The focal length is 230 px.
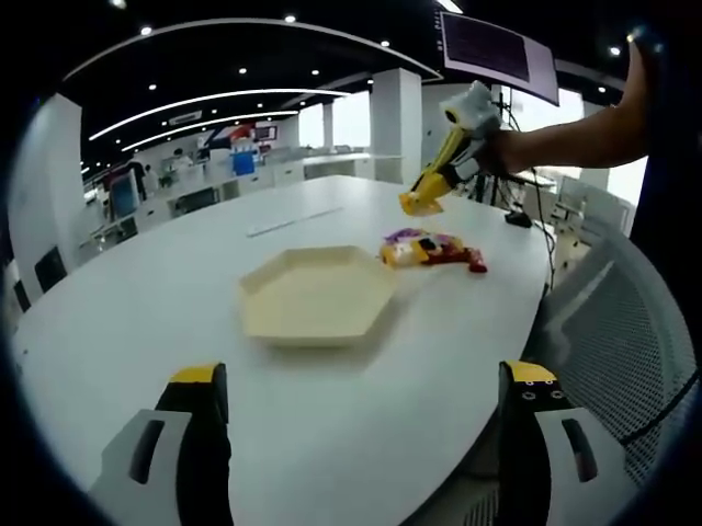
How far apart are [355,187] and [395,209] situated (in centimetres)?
37.4

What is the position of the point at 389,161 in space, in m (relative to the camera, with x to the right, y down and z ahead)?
(0.570, -2.032, 4.161)

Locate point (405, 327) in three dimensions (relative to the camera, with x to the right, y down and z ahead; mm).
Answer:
(53, 72, 264)

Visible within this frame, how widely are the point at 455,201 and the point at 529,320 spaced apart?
0.645 metres

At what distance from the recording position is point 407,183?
4.383 meters

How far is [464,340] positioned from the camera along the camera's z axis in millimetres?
238

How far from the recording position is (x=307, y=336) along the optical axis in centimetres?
21.0

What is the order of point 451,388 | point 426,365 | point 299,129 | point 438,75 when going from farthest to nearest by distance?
1. point 299,129
2. point 438,75
3. point 426,365
4. point 451,388

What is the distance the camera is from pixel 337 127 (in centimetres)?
543.8

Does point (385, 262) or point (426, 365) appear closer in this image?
point (426, 365)

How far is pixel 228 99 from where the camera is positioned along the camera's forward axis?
4022mm

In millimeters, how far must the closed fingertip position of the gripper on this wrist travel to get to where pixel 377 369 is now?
103

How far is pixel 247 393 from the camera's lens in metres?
0.180

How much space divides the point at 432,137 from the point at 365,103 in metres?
1.854

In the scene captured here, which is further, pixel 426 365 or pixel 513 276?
pixel 513 276

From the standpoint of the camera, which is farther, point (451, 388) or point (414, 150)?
point (414, 150)

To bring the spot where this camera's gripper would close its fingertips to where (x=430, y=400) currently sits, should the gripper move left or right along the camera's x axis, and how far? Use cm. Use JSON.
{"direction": "right", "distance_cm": 6.6}

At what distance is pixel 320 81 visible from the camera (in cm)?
434.4

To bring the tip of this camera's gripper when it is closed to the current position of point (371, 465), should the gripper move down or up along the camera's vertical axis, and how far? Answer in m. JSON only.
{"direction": "down", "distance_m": 0.101}

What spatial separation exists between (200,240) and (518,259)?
2.579ft

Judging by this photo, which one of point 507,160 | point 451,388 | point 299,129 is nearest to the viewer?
point 451,388

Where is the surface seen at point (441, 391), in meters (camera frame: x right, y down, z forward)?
(0.075, 0.117, 0.184)

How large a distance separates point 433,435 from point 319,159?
3.591m

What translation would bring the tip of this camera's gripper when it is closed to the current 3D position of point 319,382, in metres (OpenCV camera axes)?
(-0.036, 0.061, 0.074)

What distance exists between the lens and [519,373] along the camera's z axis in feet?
0.270

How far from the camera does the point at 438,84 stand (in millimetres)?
3715

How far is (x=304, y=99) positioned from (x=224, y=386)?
7.311 metres
